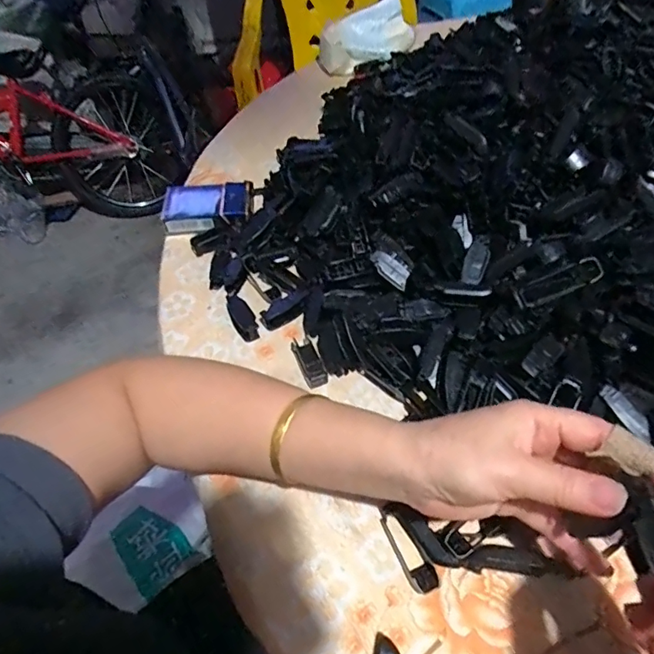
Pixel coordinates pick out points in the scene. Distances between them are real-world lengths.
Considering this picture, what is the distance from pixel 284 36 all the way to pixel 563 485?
7.702ft

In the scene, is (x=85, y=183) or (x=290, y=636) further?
(x=85, y=183)

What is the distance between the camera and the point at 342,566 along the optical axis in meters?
0.305

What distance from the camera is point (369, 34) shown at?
737 millimetres

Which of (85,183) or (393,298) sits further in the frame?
(85,183)

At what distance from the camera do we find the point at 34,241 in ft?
5.529

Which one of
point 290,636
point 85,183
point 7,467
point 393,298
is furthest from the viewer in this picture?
point 85,183

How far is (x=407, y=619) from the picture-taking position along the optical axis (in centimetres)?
28.7

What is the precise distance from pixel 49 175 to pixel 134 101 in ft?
1.639

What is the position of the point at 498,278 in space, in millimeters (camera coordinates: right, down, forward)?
(132, -37, 360)

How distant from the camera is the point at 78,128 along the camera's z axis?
170.4 centimetres

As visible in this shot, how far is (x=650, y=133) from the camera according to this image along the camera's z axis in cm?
35.6

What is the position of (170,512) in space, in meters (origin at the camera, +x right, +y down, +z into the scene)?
(-0.265, 0.313, 0.795)

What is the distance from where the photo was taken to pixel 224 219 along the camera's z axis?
1.632 feet

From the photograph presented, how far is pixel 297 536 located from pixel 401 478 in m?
0.104

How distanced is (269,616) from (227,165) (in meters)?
0.541

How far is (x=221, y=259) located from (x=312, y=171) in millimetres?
128

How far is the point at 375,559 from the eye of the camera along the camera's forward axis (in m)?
0.305

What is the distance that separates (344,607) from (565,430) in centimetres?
17.2

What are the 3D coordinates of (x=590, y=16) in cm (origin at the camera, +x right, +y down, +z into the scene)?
(30.0, -35.3, 53.3)

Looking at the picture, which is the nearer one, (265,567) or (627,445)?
(627,445)

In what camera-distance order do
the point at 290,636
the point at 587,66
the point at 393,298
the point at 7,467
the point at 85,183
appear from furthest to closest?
the point at 85,183 → the point at 587,66 → the point at 393,298 → the point at 290,636 → the point at 7,467

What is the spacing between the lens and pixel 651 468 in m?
0.223
